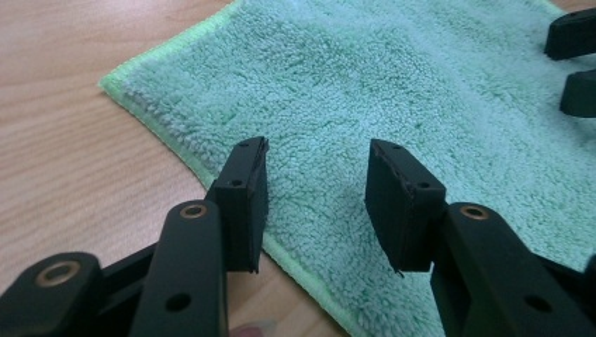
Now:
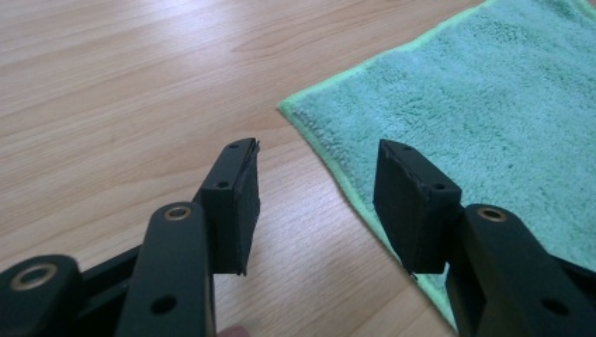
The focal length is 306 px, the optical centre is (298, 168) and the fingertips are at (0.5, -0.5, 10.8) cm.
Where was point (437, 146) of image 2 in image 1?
[331, 114]
